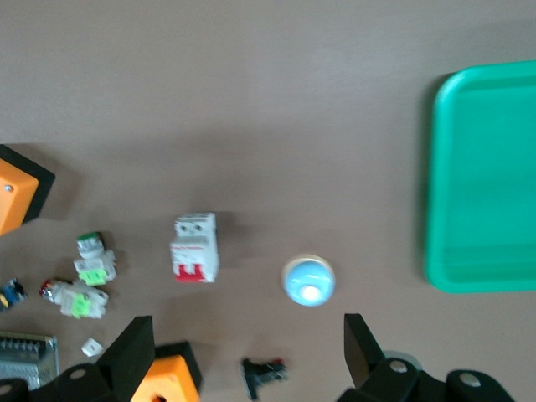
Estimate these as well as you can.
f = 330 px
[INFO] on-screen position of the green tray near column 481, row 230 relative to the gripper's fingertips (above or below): above
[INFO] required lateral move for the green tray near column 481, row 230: right
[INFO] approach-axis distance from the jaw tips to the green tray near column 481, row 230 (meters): 0.241
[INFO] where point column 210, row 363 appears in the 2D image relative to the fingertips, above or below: below
